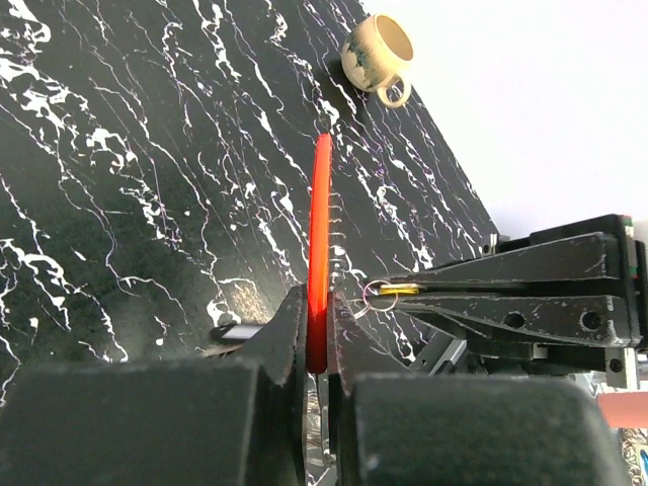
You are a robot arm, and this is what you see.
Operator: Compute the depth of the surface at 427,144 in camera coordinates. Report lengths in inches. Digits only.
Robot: 28.0
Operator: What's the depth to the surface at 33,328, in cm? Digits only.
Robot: 28.6
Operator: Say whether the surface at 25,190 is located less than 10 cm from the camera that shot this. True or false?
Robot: false
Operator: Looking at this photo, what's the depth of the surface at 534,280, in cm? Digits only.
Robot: 19.1
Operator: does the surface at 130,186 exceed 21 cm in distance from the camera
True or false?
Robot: true
